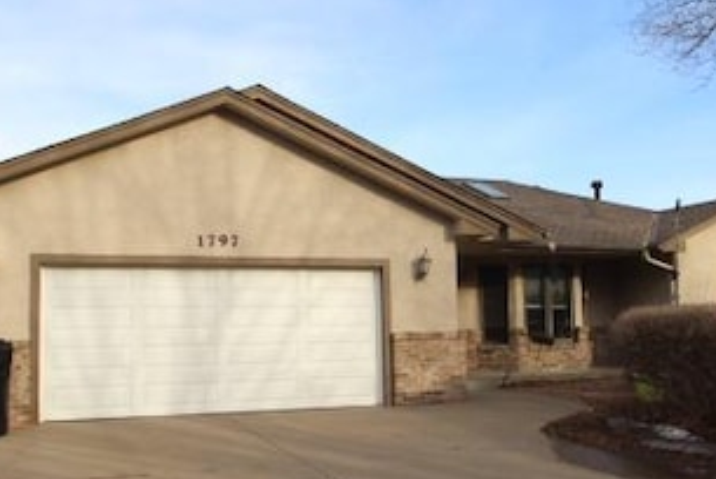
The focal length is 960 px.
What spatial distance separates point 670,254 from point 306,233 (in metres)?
11.1

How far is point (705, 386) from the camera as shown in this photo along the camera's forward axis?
36.3 ft

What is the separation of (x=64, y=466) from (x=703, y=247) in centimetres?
1734

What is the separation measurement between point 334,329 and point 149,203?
3.26 metres

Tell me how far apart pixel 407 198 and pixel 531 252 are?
6.79 meters

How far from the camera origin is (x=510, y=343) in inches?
825

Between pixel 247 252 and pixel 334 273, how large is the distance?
55.5 inches

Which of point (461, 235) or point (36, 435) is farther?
point (461, 235)

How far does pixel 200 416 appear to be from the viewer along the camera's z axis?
1287 cm

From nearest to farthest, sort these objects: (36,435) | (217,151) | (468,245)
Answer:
(36,435), (217,151), (468,245)

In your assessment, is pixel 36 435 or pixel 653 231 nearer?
pixel 36 435

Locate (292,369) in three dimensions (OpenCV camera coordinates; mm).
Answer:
(-946, 1875, 13712)

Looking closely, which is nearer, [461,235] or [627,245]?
[461,235]

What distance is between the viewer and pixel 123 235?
12.9m

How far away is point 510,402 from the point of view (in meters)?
14.9

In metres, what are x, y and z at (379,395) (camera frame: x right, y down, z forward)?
(0.31, 2.33, 14.22)

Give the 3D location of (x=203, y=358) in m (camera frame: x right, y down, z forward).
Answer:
(-2.15, 1.64, 13.21)

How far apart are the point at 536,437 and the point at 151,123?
6.58 m

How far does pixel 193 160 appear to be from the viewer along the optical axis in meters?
13.5

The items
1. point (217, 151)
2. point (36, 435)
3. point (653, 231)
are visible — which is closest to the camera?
point (36, 435)

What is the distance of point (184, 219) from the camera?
1326cm

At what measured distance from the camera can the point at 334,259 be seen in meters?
14.0

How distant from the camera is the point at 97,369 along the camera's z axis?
12.7 meters
